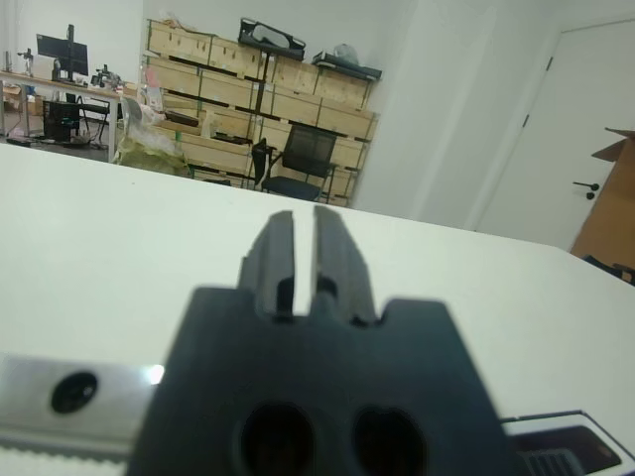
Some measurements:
How far does the point at (x=416, y=197) lie from the point of view of this shot in feet? Use a full sentence.

In this image, the depth of the point at (x=416, y=197) is roughly 8 feet.

The point at (x=167, y=66) vs the point at (x=58, y=204), which is nearer the lens? Use a full sentence.

Comparing how far the point at (x=167, y=66) and the point at (x=58, y=204) are from the camera, the nearer is the point at (x=58, y=204).

am i right that the point at (x=611, y=255) is further from camera than the point at (x=486, y=101)

No

Tell me the distance from the viewpoint to the point at (x=612, y=357). Use feet. Use a full sentence.

The distance from the camera to the point at (x=612, y=357) is 1 foot.

How far into the scene is the point at (x=458, y=209), counting from the camera in feet? Tell me briefly.

The point at (x=458, y=209) sits 8 feet from the camera.

